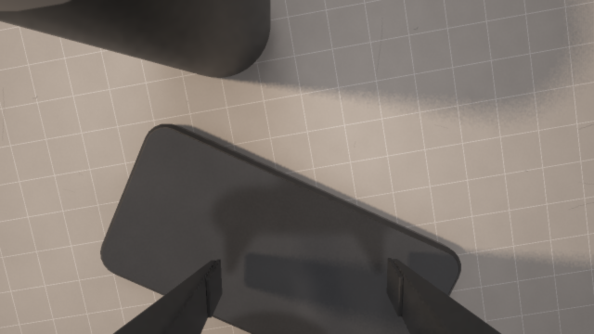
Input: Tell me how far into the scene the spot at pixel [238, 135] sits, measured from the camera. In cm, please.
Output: 15 cm
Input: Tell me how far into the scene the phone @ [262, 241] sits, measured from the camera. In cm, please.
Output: 15 cm
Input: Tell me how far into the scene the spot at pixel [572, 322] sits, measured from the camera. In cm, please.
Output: 16 cm
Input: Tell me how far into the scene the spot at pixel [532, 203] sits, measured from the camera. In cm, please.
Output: 16 cm
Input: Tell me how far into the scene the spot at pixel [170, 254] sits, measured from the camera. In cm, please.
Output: 15 cm
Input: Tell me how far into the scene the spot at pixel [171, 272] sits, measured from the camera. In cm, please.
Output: 15 cm
